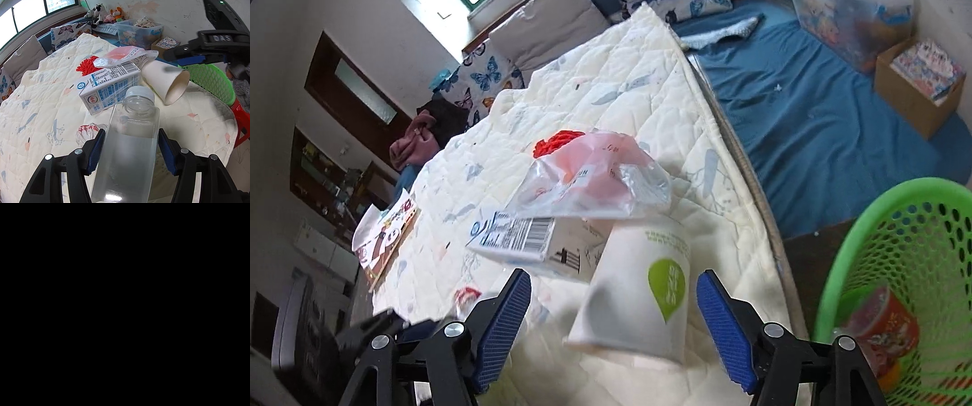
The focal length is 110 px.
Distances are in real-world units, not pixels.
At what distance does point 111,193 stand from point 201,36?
170 mm

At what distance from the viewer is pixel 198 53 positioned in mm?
102

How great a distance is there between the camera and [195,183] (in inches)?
4.13

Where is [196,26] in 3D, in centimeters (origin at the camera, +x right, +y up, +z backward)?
(60.5, 66.4, -60.1)

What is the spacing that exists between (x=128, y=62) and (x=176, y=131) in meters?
0.15

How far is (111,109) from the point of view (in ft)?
0.67

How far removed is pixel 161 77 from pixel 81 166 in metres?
0.17

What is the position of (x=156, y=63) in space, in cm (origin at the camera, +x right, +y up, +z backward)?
(6.1, 7.5, -19.8)

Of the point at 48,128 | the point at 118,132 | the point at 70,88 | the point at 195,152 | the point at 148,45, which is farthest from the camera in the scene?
the point at 148,45

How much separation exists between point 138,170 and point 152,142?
2.9cm

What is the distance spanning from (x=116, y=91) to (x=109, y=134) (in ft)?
0.31

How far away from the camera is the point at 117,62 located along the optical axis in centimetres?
18.5

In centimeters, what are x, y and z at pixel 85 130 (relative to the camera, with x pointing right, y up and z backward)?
(-5.8, -4.1, -14.5)

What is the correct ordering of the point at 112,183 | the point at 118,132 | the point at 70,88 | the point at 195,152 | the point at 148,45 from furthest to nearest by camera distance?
1. the point at 148,45
2. the point at 70,88
3. the point at 195,152
4. the point at 118,132
5. the point at 112,183

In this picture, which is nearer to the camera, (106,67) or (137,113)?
(137,113)

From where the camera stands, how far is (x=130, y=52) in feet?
0.64

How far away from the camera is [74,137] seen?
17.4 centimetres

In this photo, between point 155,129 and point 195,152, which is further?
point 195,152

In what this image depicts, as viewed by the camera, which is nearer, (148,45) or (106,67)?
(106,67)

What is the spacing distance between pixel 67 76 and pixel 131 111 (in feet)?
0.86

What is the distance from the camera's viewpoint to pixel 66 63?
335mm

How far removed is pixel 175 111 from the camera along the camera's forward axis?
19.4cm

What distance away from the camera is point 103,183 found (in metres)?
0.07
